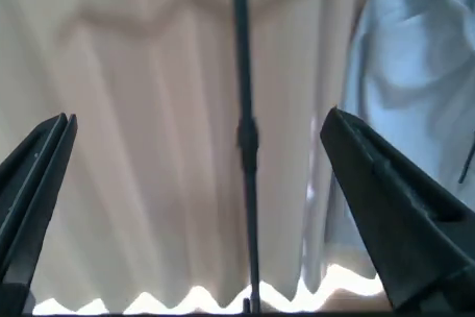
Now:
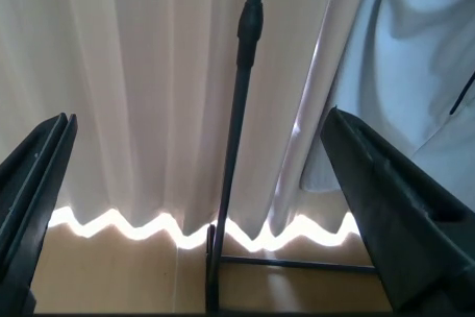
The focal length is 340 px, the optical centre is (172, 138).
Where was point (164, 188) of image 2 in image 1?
[189, 261]
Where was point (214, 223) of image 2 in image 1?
[247, 290]
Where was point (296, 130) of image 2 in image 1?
[311, 194]
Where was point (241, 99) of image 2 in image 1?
[251, 197]
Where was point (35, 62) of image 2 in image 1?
hidden
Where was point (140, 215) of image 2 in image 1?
[171, 294]
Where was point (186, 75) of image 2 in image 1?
[194, 164]
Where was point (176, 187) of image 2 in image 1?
[203, 262]
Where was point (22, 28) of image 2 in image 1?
hidden
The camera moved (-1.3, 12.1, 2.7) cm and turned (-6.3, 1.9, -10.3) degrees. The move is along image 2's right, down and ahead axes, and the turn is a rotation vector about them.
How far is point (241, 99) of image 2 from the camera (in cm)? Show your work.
In image 1: (251, 197)
Lens distortion: small
Corrected for the turn = (251, 197) rotated by (6.3, -1.9, 10.3) degrees = (230, 171)
Disparity in y = 171 − 99 = 72 px
Pixels from centre = 171 − 138 = 33 px
Depth = (focal length × move down − pixels from centre × move ahead) / disparity = (340 × 12.1 − 33 × 2.7) / 72 = (4114 − 89.1) / 72 = 4024.9 / 72 = 55.9 cm
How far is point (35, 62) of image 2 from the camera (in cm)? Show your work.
In image 1: hidden, so can't triangulate
Depth ≈ 72.5 cm
